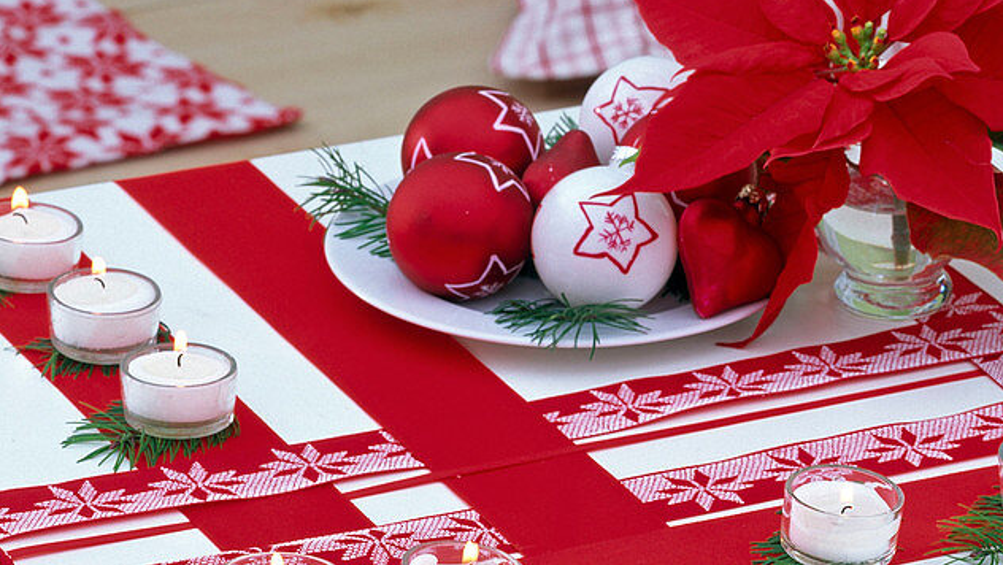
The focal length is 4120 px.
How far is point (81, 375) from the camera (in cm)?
164.5
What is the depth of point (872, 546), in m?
1.520
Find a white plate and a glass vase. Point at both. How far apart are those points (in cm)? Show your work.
White plate: at (478, 311), depth ≈ 169.1 cm
Glass vase: at (880, 256), depth ≈ 172.3 cm
Offset across the image ≈ 16.8 cm
Depth offset = 172.3 - 169.1 = 3.2 cm
Straight-line distance = sqrt(offset across the image^2 + depth offset^2) = sqrt(16.8^2 + 3.2^2) = 17.1 cm
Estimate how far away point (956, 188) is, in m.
1.634
